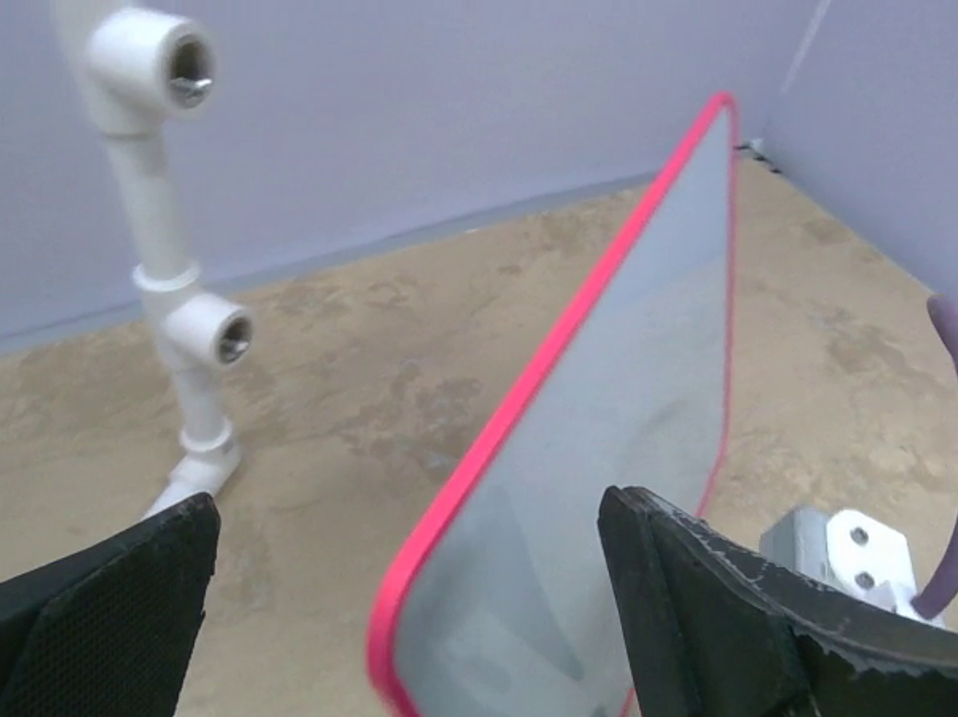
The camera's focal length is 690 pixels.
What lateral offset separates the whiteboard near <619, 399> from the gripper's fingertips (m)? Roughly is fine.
right by 0.07m
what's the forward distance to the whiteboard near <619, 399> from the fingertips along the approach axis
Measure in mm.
105mm
